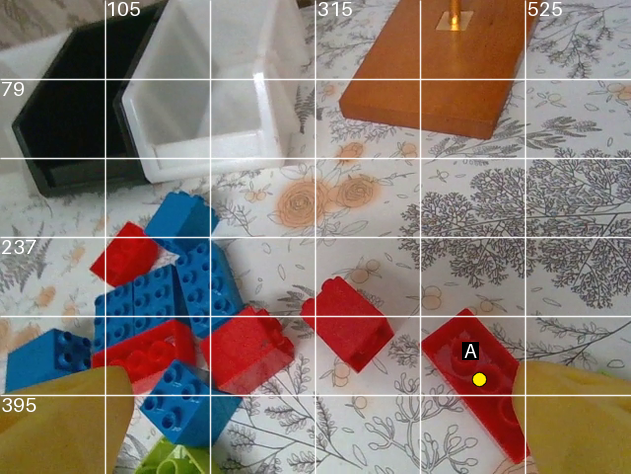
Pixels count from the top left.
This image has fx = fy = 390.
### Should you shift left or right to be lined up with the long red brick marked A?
That's right.

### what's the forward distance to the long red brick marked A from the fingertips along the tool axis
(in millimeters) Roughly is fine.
It's 66 millimeters.

